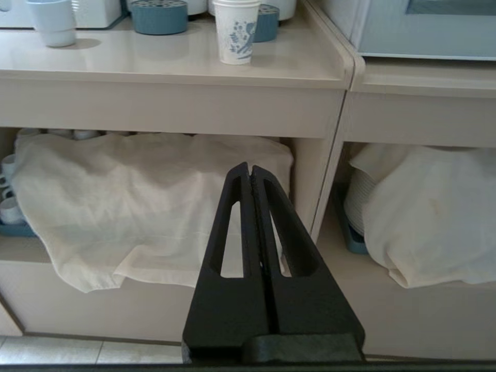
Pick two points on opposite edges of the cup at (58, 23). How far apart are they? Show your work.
Actual span ≈ 7.0 cm
Edges: (33, 23), (75, 23)
Apparent span = 75 - 33 = 42 px
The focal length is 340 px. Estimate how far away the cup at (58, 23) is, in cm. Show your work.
Distance = focal length · actual span / apparent span = 340 · 7.0 / 42 = 56.7 cm
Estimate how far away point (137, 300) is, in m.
0.911
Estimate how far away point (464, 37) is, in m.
0.536
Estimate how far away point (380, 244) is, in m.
0.818
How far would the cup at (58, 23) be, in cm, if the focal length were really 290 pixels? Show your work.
Distance = focal length · actual span / apparent span = 290 · 7.0 / 42 = 48.3 cm
